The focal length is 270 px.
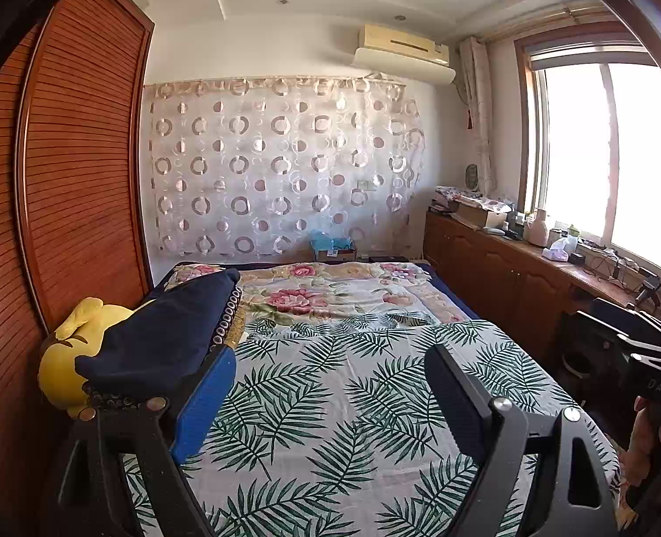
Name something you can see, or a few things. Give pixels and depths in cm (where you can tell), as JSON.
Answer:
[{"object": "yellow plush", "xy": [67, 361]}, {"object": "floral quilt", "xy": [318, 290], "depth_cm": 129.1}, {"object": "palm-leaf sheet", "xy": [336, 400], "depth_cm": 35.2}]

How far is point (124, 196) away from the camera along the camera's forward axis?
36.00 inches

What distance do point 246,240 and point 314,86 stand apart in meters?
1.358

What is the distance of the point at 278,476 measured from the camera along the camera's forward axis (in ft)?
0.762

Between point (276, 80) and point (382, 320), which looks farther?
point (276, 80)

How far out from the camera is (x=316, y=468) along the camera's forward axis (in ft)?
0.812

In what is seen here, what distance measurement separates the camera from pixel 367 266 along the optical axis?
5.190 ft

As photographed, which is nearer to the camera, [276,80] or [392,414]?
[392,414]

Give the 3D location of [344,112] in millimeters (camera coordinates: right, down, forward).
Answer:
(111, -1237, 1892)

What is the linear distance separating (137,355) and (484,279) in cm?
187.6

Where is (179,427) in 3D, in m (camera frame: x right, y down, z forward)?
(-0.046, 0.047, 0.062)

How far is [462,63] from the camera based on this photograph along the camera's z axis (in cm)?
172.4

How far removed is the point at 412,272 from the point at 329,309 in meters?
0.663

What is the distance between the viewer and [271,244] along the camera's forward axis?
214.9 cm

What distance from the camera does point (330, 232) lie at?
2.214 metres

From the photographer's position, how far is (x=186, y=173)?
5.937 ft

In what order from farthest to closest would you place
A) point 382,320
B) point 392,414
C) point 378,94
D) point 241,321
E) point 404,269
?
point 378,94, point 404,269, point 382,320, point 241,321, point 392,414

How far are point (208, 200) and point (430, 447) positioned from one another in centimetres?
211.3
